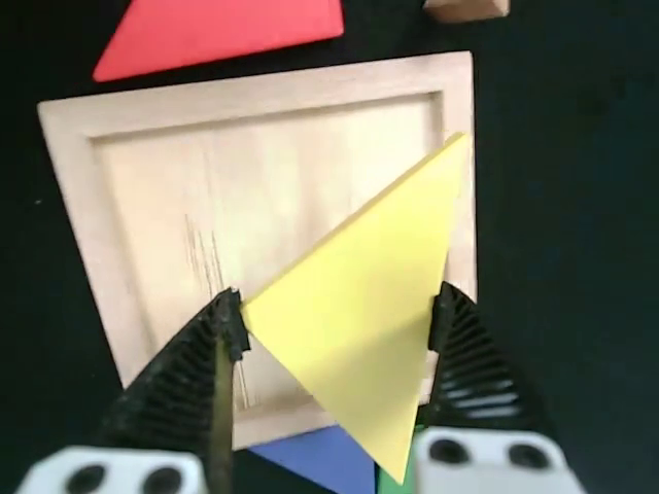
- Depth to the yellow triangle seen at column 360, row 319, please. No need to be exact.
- 13 centimetres.
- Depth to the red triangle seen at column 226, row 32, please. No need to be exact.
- 12 centimetres.
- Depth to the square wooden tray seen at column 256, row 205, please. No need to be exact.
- 15 centimetres.
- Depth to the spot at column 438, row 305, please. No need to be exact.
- 12 centimetres.
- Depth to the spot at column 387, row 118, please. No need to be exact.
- 15 centimetres.
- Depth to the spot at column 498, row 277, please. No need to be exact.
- 18 centimetres.
